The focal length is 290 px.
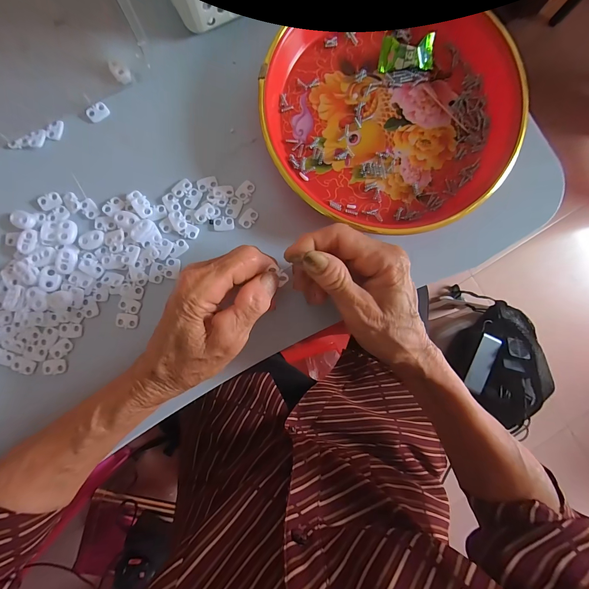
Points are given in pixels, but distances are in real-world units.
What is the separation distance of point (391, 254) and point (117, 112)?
276 mm

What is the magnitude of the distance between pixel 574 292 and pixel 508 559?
1.275 metres

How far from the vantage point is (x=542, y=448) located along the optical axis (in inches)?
39.59

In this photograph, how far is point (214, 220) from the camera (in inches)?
10.19

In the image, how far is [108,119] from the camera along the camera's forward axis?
10.35 inches

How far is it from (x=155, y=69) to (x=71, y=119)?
8.8 cm

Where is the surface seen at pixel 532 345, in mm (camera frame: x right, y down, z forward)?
(505, 108, 609)

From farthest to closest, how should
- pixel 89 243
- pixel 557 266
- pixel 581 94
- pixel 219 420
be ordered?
1. pixel 581 94
2. pixel 557 266
3. pixel 219 420
4. pixel 89 243

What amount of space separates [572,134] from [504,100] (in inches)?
59.64

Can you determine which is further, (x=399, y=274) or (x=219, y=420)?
(x=219, y=420)

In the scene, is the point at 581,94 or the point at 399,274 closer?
the point at 399,274

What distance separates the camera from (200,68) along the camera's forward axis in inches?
10.40

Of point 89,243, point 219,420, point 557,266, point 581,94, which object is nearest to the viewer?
point 89,243

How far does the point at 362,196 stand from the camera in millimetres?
261

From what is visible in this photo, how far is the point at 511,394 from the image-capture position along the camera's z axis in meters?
0.601

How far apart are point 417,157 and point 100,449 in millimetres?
349

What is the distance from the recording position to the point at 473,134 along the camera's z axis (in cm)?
26.3

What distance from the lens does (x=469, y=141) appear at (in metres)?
0.263

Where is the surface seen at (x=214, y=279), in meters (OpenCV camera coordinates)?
(-0.050, -0.010, 0.180)

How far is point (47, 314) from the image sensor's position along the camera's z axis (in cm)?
24.6

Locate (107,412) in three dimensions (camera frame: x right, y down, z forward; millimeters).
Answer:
(-125, 79, 192)

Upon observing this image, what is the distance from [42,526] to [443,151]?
43.5 centimetres

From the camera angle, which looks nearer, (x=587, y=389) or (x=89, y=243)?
(x=89, y=243)
